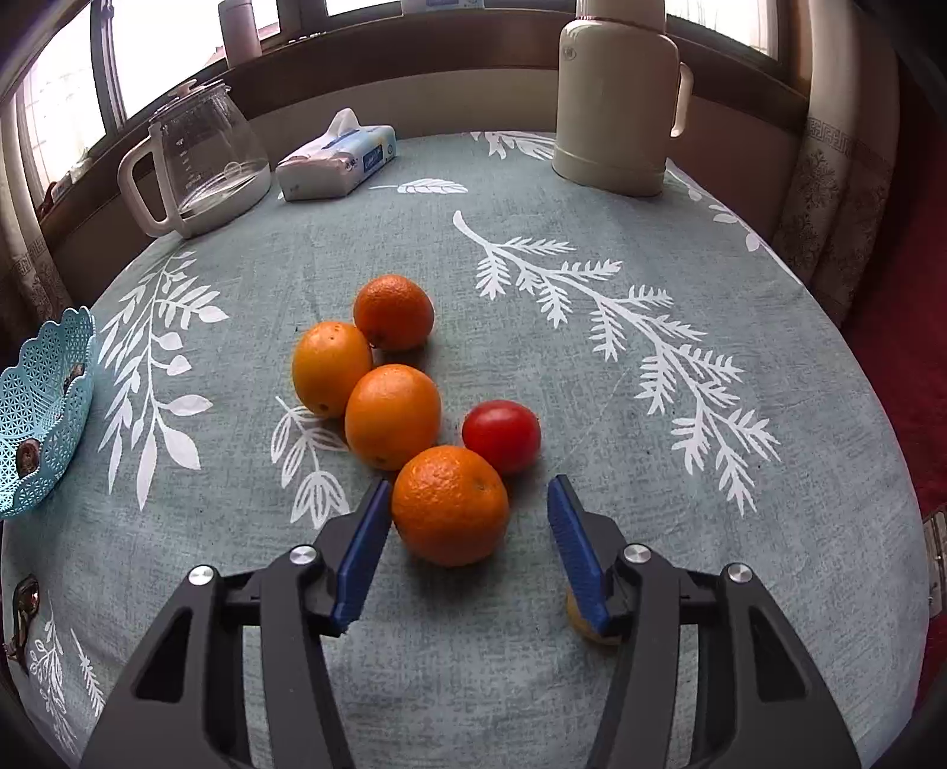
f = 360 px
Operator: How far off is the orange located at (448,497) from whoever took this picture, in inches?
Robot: around 4.0 in
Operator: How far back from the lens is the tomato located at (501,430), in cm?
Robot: around 12.5 cm
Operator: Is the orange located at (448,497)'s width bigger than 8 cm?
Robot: no
